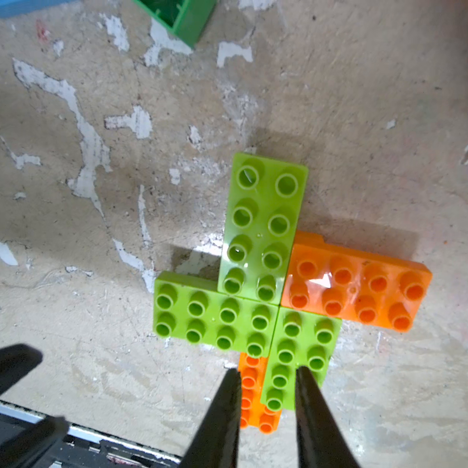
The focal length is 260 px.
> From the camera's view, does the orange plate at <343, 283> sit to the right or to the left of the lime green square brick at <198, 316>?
right
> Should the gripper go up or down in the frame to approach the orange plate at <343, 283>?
up
